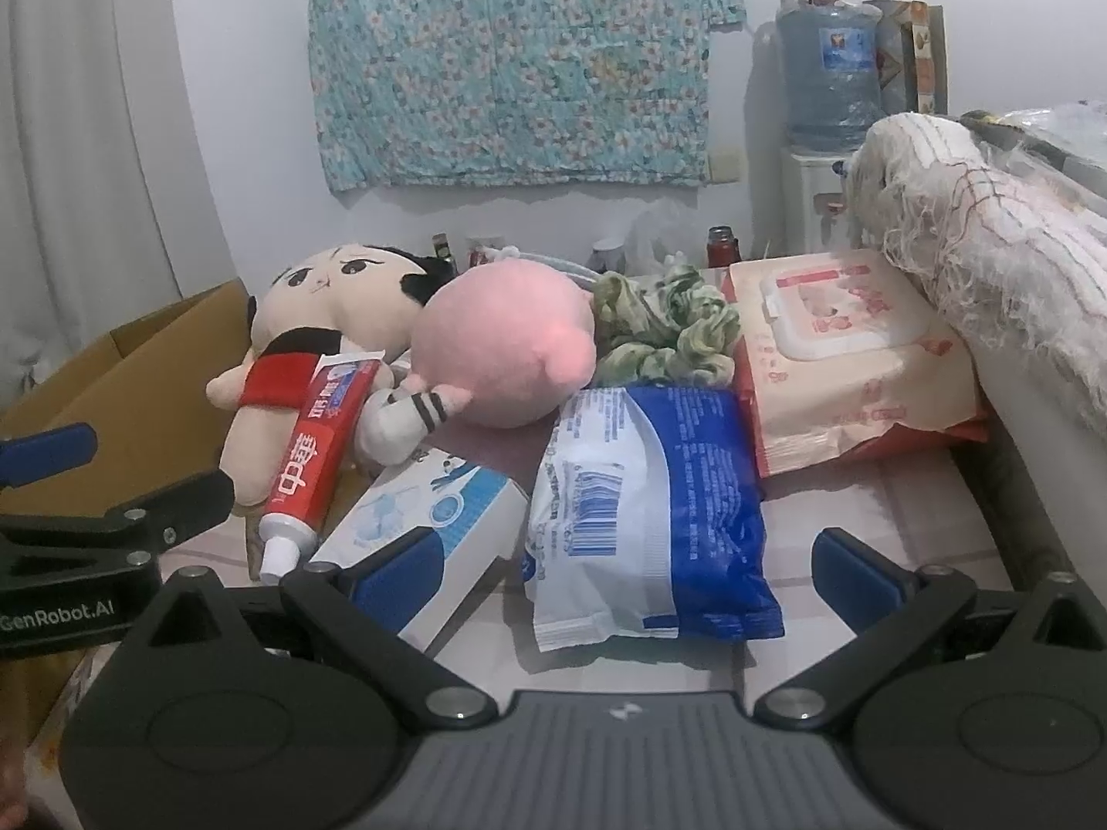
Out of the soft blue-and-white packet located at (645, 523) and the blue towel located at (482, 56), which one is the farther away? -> the blue towel
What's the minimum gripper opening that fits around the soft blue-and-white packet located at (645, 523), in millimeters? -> Somewhere near 84 millimeters.
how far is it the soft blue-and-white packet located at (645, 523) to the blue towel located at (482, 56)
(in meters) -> They're about 1.697 meters apart.
